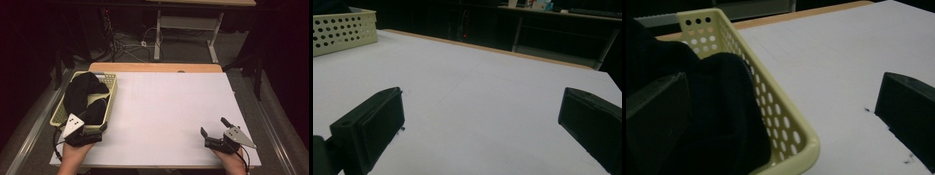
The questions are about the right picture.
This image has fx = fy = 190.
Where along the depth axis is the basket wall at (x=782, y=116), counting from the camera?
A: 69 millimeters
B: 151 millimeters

B

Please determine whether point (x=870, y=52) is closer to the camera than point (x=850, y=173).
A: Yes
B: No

B

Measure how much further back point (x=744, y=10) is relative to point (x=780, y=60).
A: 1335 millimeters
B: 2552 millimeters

A

